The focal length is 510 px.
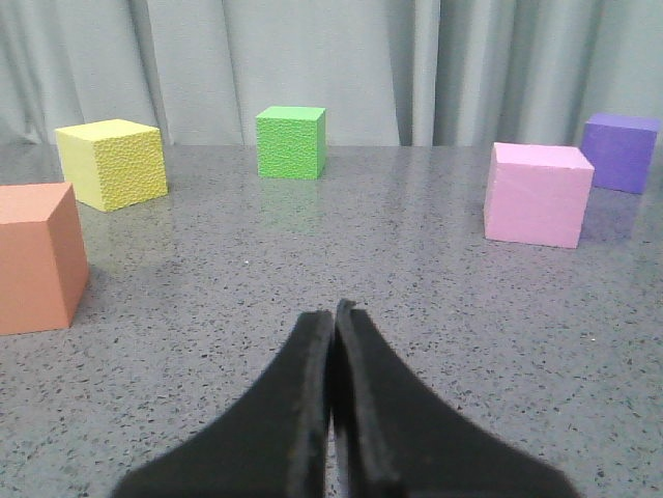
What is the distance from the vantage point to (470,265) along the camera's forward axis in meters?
0.338

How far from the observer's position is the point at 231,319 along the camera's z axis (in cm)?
27.6

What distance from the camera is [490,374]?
237 mm

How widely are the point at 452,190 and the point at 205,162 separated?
26.4 cm

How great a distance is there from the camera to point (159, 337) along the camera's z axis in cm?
26.0

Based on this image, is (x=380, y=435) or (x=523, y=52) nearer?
(x=380, y=435)

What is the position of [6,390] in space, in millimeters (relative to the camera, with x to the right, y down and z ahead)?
(-142, 72, 223)

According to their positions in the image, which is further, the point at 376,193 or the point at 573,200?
the point at 376,193

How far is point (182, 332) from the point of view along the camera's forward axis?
0.867 feet

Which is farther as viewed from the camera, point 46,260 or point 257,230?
point 257,230

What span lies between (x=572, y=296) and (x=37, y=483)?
280mm

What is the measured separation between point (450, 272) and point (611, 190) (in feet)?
0.826

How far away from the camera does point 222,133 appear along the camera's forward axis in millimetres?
620

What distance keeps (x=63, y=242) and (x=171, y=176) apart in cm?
24.4

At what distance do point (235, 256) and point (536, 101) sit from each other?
46.8 centimetres

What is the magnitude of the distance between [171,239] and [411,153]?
1.076ft

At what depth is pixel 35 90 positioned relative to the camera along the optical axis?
0.598 meters

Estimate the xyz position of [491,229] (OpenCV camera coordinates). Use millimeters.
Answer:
(117, 3, 373)

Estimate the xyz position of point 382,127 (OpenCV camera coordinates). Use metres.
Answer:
(0.062, -0.122, 0.630)

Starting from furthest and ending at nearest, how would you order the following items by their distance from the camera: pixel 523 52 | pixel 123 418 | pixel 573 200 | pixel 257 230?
1. pixel 523 52
2. pixel 257 230
3. pixel 573 200
4. pixel 123 418

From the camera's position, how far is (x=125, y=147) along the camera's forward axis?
413mm

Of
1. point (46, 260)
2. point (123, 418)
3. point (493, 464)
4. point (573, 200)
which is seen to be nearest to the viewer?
point (493, 464)

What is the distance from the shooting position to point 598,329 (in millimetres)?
272
